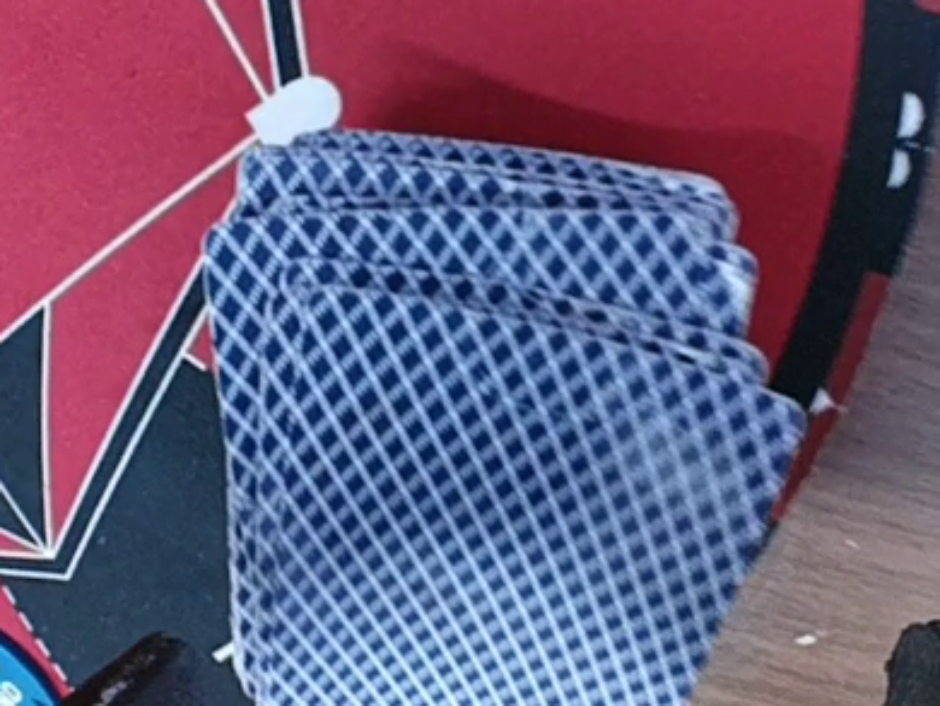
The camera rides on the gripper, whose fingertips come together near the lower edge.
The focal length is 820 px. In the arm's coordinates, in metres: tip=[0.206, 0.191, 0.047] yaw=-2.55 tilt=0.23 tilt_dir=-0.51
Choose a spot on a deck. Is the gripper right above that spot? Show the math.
Deck: at (476, 502)
Where the gripper would land: (554, 647)
Error right in the image ~ -0.009 m
Error up in the image ~ 0.022 m
Image right, in the arm's axes = (cos(yaw), sin(yaw)) = (cos(-2.55), sin(-2.55)) = (-0.830, -0.558)
Image up, in the arm's axes = (-sin(yaw), cos(yaw)) = (0.558, -0.830)
Move = error right * image right + error up * image up = -0.009 * (-0.830, -0.558) + 0.022 * (0.558, -0.830) = (0.020, -0.013) m
New position = tip + move = (0.206, 0.191) + (0.020, -0.013) = (0.226, 0.178) m
Distance to move = sqrt(0.020**2 + (-0.013)**2) = 0.024 m
Lined up (within 0.02 m)? 0.024 >= 0.02, so no
